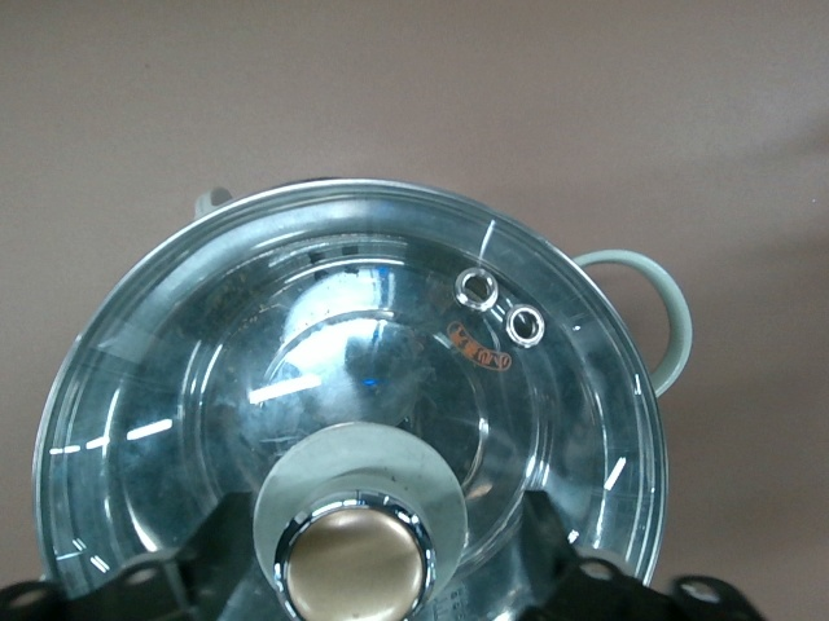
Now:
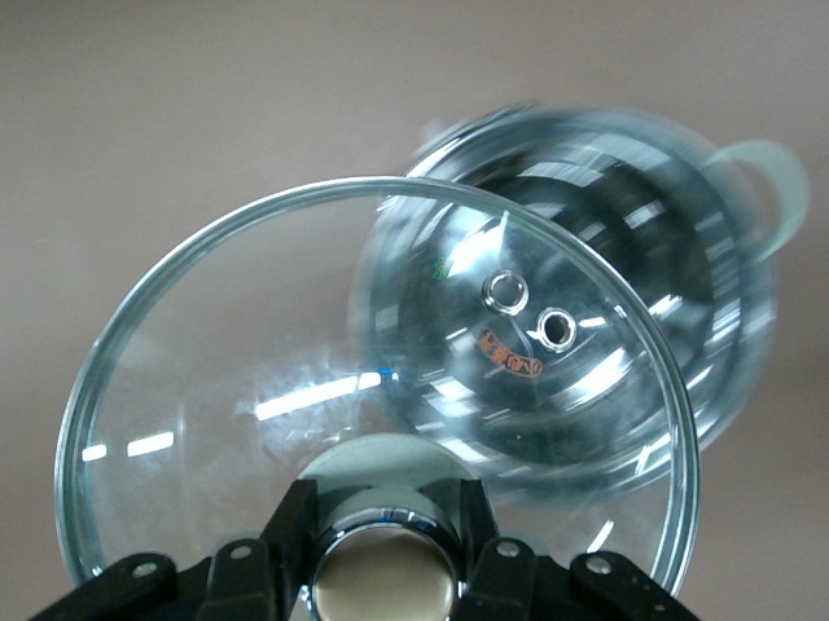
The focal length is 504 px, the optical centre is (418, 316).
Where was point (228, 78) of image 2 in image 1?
out of view
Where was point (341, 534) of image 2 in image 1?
moved
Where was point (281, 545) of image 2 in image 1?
on the gripper
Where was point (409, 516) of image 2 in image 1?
moved
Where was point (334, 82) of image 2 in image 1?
[136, 143]
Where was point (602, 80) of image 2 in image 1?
[467, 166]
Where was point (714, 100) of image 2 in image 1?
[597, 198]
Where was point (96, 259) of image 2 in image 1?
out of view
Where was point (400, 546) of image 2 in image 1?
moved
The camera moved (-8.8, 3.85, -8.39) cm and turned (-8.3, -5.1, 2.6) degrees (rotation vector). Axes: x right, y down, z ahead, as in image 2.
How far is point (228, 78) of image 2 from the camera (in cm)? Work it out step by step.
In image 1: out of view, so can't triangulate
Depth by eye ≈ 39.0 cm
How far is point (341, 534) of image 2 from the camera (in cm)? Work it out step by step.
In image 1: it moved, so can't triangulate
Depth by eye ≈ 12.7 cm
